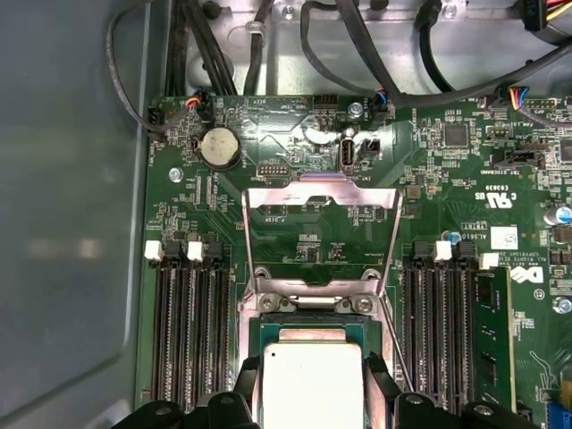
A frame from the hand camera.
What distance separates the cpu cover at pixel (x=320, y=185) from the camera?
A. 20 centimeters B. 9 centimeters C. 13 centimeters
C. 13 centimeters
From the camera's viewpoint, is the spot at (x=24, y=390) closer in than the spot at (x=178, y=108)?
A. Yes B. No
A. Yes
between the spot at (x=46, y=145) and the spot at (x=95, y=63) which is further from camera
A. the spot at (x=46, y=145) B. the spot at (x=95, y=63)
B. the spot at (x=95, y=63)
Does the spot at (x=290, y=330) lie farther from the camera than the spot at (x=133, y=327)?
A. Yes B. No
B. No
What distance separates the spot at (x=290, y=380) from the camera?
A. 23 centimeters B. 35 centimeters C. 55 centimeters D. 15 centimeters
D. 15 centimeters
